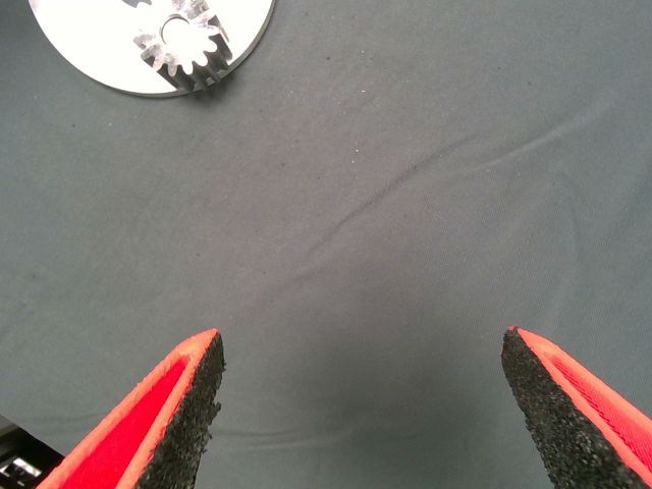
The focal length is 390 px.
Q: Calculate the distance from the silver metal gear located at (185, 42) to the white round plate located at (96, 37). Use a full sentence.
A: The vector from the silver metal gear located at (185, 42) to the white round plate located at (96, 37) has a length of 6.1 cm.
